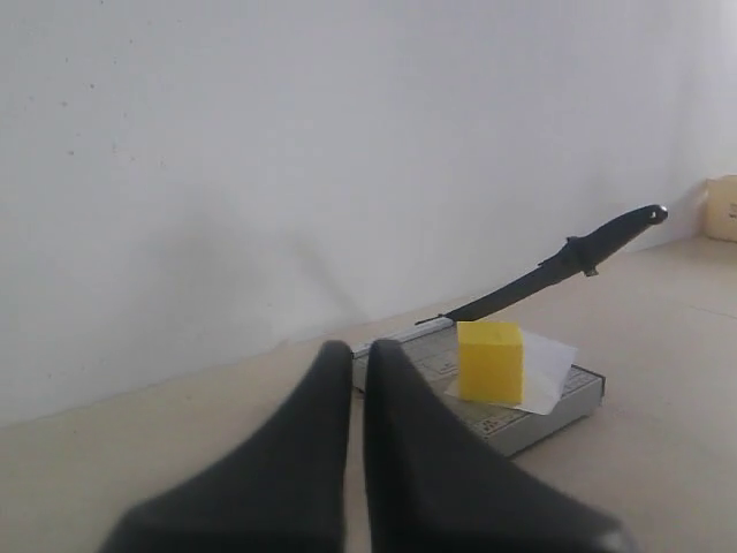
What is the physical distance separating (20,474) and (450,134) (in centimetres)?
67.5

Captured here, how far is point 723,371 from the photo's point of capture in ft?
2.21

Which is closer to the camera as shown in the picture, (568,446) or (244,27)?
(568,446)

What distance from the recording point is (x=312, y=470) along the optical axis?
67mm

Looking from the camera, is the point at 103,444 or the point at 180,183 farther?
the point at 180,183

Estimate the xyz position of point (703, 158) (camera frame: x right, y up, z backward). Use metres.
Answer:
(0.744, 0.204, -1.266)

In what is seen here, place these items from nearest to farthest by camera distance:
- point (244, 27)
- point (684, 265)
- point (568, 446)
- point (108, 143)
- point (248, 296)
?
point (568, 446), point (108, 143), point (244, 27), point (248, 296), point (684, 265)

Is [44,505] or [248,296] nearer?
[44,505]

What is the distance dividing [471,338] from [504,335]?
1.27 inches

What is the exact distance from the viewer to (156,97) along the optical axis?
0.62m

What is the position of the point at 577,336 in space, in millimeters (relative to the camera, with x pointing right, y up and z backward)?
(292, -119, -787)

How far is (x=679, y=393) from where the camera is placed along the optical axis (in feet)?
2.06

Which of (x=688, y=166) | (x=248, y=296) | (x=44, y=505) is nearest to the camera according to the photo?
(x=44, y=505)

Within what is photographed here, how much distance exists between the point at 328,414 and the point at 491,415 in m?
0.47

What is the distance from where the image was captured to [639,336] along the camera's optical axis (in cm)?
78.0

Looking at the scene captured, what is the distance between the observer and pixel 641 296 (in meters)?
0.94

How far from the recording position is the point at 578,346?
75.7cm

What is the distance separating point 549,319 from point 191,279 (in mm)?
517

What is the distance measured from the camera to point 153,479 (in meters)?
0.51

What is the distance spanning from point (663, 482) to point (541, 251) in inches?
23.39

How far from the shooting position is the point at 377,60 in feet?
2.50

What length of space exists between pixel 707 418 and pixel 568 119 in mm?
576

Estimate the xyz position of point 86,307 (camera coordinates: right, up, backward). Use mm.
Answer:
(-305, -62, -624)
